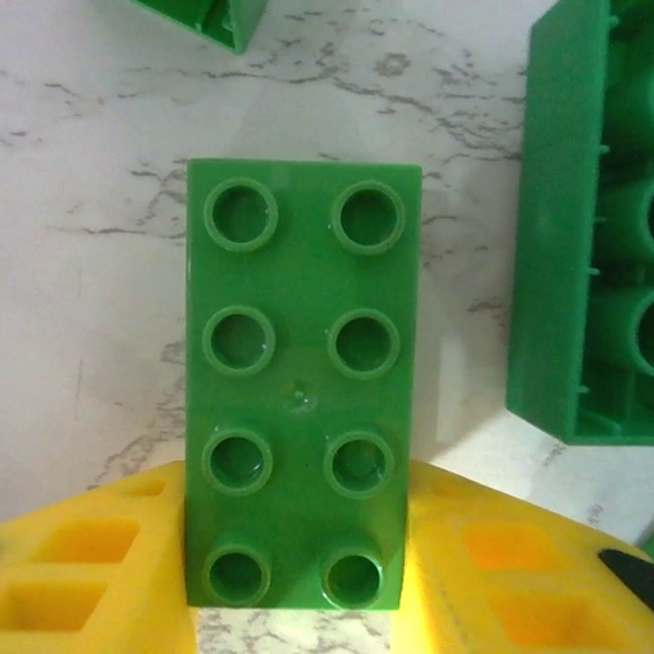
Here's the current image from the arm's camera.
Operator: I'm wondering whether the green two-by-four lego at (x=300, y=356) is less wide than 13 mm. (Y/N)
Robot: N.
Operator: How much distance separates the camera from the upturned green lego at (x=631, y=232)?
Robot: 72 mm.
Operator: What is the direct line distance between the upturned green lego at (x=631, y=232) and the green two-by-four lego at (x=300, y=356)?
Robot: 48 mm.
